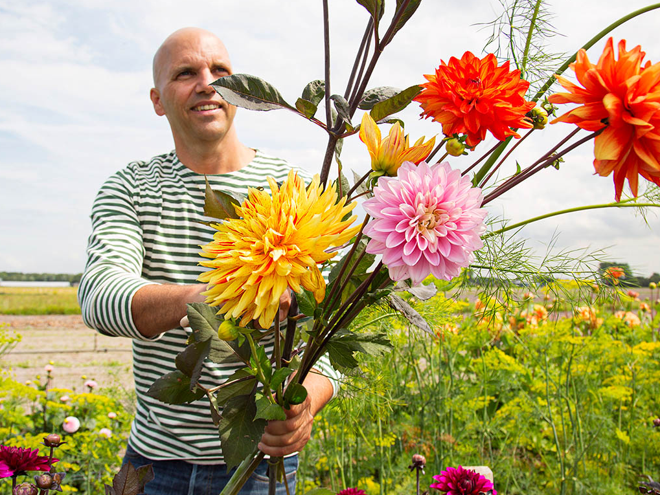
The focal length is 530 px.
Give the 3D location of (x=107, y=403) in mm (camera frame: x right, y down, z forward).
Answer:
(-1289, 905, 3027)

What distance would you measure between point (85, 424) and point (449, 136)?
3.52m

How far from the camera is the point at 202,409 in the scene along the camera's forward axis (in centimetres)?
136

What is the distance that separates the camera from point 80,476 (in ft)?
9.67

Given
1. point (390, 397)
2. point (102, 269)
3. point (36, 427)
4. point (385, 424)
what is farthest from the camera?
point (36, 427)

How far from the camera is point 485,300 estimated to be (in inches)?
36.4

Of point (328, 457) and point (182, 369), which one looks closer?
point (182, 369)

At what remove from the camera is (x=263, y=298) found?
0.45 meters

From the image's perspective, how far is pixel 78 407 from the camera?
360 centimetres

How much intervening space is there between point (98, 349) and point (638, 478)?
8970 millimetres

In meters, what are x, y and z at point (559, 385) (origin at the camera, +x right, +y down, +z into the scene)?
(1.05, 0.63, 2.45)

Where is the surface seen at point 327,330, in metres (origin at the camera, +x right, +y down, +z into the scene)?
(0.00, 0.09, 0.55)

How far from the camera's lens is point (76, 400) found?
3379 millimetres

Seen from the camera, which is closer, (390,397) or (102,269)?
(102,269)

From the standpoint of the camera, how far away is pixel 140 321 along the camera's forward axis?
883mm

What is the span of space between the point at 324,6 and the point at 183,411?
1.12m

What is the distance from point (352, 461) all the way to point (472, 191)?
7.89ft

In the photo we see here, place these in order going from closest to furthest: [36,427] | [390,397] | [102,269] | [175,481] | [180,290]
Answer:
[180,290]
[102,269]
[175,481]
[390,397]
[36,427]

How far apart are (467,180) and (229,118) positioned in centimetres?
111

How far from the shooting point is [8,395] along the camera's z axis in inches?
142

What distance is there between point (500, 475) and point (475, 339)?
66cm

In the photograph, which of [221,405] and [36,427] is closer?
[221,405]

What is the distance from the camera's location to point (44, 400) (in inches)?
127
